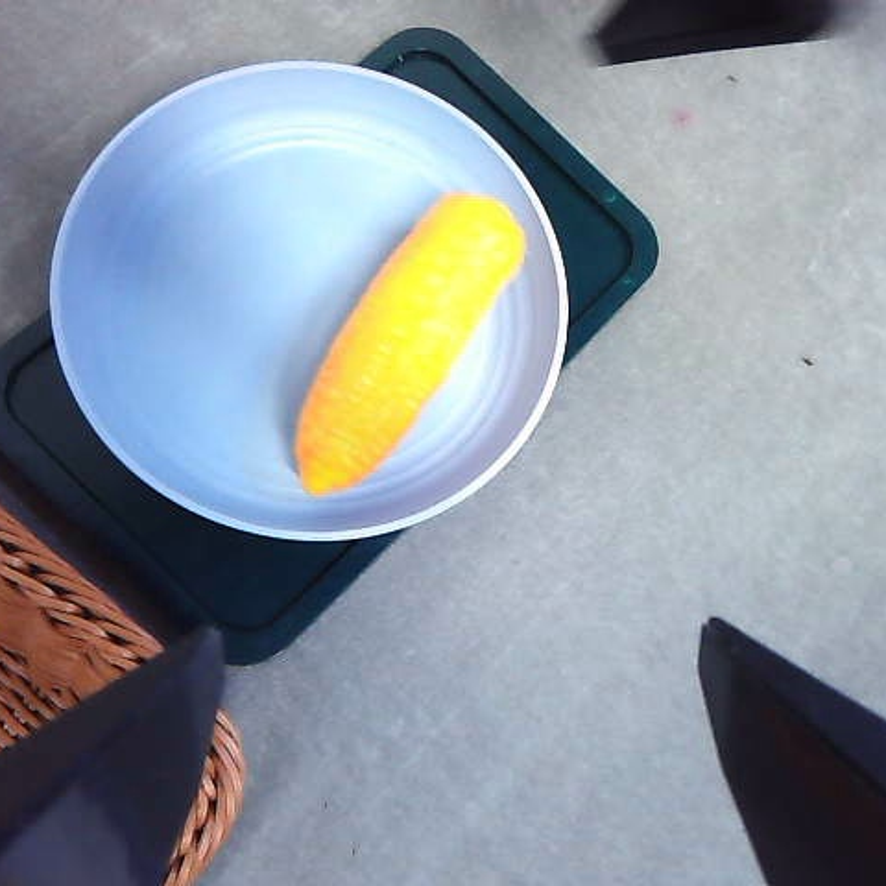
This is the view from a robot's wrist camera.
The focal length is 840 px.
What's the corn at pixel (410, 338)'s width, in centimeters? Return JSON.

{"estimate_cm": 4.6}

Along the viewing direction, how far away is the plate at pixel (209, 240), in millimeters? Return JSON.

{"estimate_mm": 361}

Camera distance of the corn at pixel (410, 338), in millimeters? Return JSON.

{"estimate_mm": 316}

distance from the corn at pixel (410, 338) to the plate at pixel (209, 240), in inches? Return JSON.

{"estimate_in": 4.3}

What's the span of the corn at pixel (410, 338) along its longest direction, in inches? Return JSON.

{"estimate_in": 5.4}

